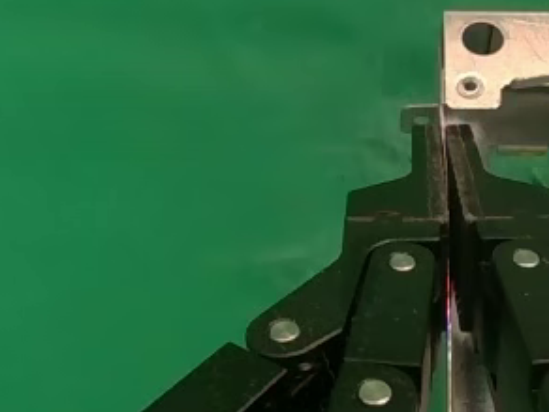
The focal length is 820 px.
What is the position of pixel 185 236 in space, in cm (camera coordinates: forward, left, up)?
(26.0, 2.6, -0.9)

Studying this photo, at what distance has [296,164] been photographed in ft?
0.831

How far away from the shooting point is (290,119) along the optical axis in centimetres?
25.4

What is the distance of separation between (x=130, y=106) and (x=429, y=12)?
0.097 metres

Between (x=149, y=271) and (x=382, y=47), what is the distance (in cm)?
9.9

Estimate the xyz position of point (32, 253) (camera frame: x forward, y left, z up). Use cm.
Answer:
(26.8, 7.3, -1.4)

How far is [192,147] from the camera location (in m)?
0.258

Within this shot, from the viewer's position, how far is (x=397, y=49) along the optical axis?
248 mm

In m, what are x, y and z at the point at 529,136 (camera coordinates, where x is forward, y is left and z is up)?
(0.169, -0.054, 0.015)

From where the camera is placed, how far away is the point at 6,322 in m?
0.270

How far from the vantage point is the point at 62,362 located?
0.877 feet

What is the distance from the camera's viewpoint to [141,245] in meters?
0.262

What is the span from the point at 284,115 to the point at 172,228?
0.160ft

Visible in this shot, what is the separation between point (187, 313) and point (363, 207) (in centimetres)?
14.0

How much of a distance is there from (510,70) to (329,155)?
0.323ft

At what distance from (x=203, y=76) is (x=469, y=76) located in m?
0.116

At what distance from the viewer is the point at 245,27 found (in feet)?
0.838

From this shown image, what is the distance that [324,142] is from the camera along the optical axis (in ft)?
0.827
